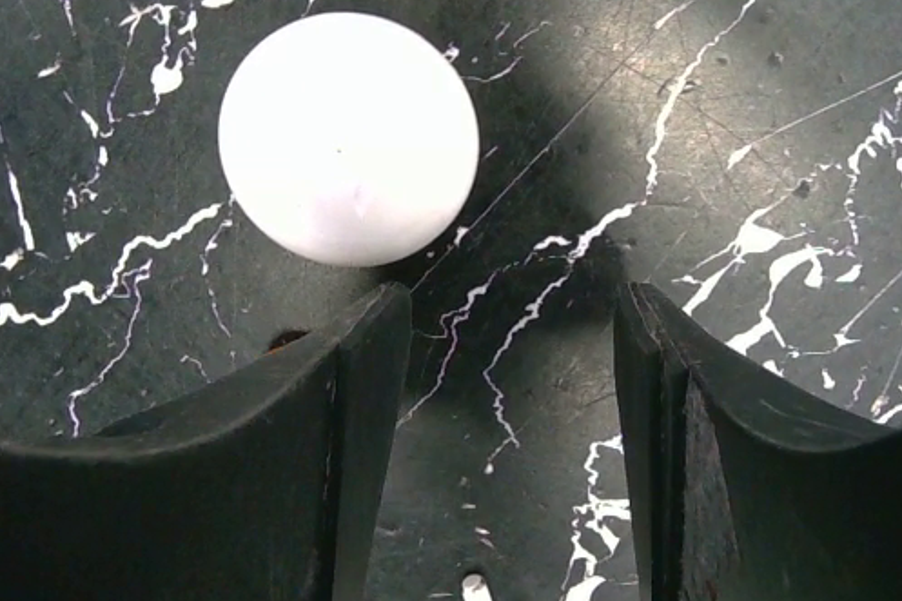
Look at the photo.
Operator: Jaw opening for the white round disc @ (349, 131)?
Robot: About 4.8 centimetres.
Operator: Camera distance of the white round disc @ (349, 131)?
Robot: That's 13.5 centimetres.
